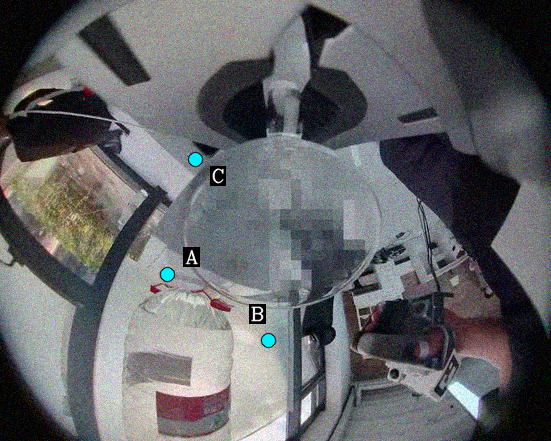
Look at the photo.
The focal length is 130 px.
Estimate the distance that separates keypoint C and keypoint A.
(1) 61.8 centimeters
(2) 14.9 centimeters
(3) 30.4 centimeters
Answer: 1
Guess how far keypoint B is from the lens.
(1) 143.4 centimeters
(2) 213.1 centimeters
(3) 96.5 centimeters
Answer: 3
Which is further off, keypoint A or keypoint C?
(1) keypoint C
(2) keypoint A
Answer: 1
